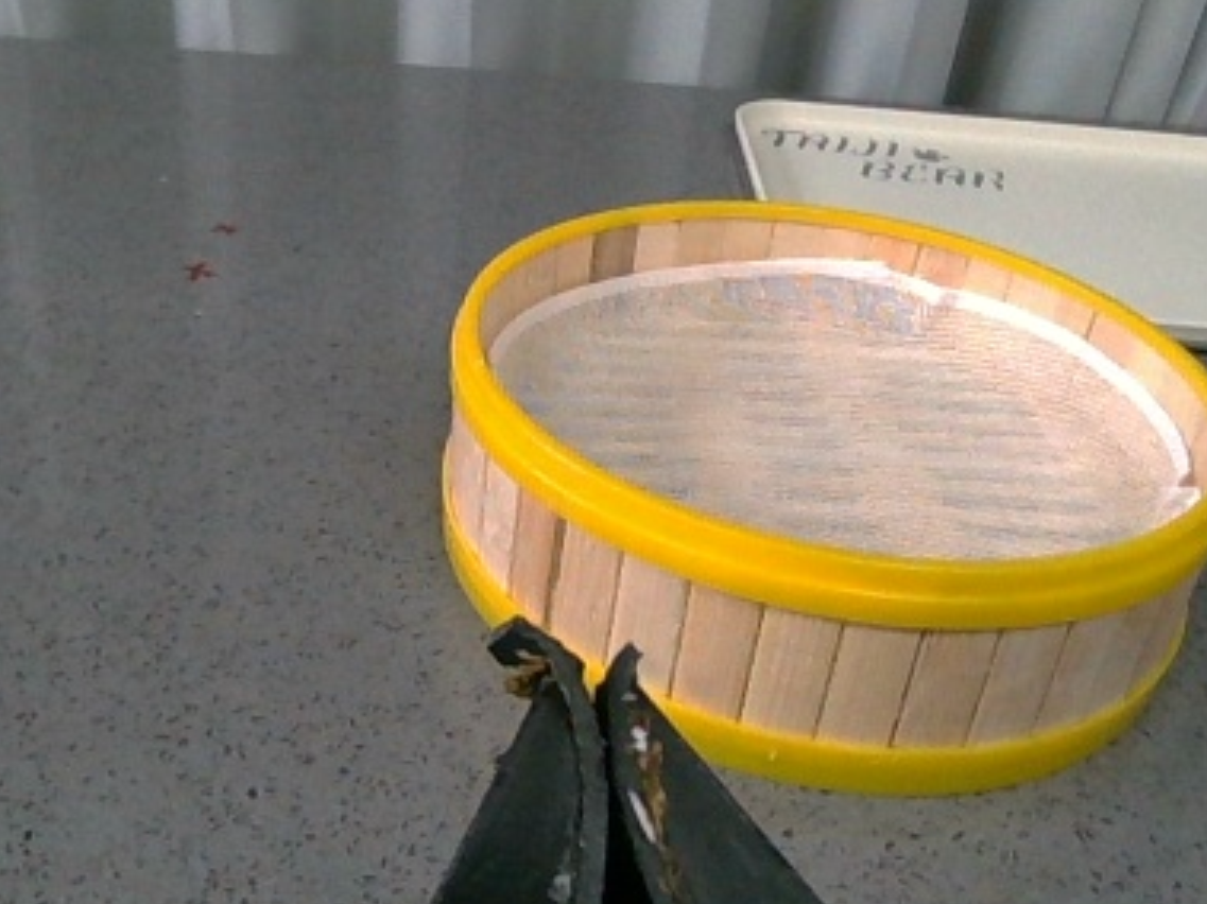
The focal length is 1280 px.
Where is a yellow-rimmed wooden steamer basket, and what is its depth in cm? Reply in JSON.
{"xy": [918, 641], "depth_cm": 28.1}
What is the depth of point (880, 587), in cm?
27.4
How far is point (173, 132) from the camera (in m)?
0.70
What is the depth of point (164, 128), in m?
0.71
